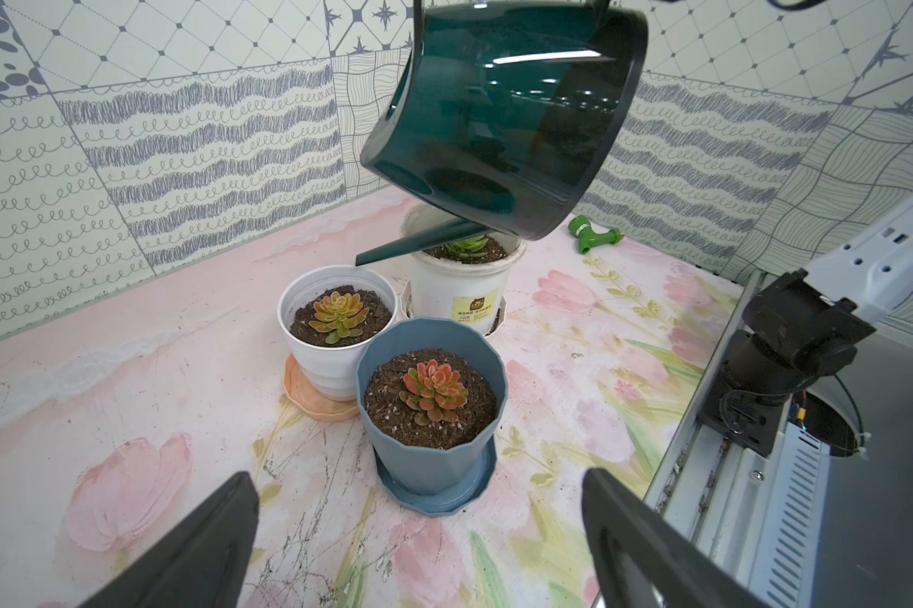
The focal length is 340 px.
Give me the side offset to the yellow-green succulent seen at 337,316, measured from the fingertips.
8.9 centimeters left

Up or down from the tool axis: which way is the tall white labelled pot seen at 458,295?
down

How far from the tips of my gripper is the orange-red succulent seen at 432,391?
22.0 centimeters

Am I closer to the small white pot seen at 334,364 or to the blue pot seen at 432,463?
the blue pot

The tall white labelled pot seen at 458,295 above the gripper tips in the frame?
yes

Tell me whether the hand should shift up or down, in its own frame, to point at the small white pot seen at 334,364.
down

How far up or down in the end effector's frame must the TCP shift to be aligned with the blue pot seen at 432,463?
14.9 centimeters down

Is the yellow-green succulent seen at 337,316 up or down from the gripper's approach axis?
down

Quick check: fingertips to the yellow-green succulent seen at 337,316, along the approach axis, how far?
26.0 centimeters

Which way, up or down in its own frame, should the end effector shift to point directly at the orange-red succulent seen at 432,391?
down

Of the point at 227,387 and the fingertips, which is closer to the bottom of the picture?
the fingertips

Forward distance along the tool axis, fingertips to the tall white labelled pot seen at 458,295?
32.2 centimeters

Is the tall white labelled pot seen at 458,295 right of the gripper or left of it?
right

